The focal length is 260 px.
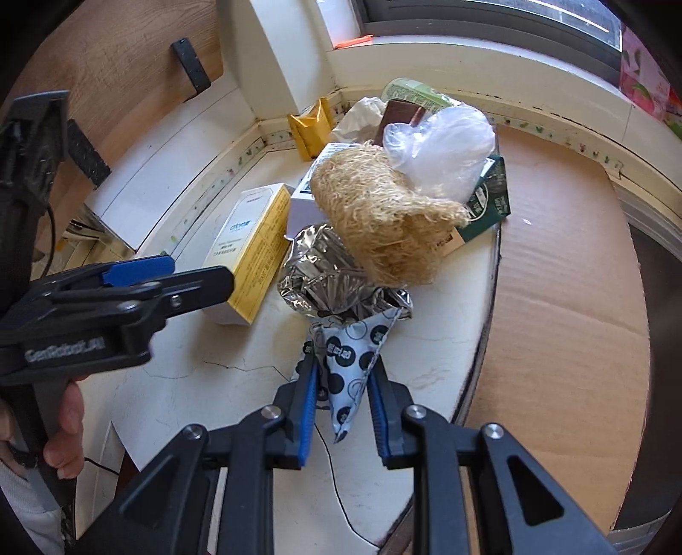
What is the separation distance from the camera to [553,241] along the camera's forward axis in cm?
15.5

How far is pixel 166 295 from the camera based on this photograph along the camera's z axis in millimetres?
87

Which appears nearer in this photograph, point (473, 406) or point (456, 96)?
point (473, 406)

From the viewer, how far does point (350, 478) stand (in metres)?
0.130

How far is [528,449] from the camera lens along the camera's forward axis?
10.2 centimetres

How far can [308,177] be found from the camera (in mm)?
200

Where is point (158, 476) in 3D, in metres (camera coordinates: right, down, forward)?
(-0.049, 0.049, 0.044)

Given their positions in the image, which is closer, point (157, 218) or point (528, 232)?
point (528, 232)

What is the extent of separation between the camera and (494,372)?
130mm

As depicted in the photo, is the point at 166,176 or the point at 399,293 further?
the point at 166,176

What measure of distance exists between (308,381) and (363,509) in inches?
4.06

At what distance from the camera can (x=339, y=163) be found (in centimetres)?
12.2

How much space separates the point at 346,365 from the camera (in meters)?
0.097

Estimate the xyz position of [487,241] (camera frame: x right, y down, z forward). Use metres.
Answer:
(0.115, -0.041, 0.180)

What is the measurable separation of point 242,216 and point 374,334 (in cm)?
16.1

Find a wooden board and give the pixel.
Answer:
(119,60)

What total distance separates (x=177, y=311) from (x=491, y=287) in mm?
187

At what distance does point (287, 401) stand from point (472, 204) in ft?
0.557
